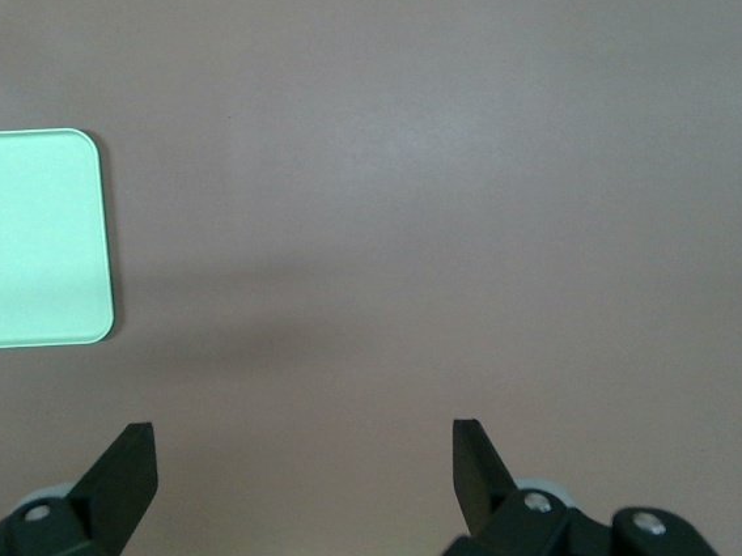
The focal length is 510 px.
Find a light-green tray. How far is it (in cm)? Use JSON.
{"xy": [13, 274], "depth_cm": 62.5}
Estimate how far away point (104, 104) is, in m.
0.611
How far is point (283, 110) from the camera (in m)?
0.615
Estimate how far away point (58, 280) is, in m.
0.627
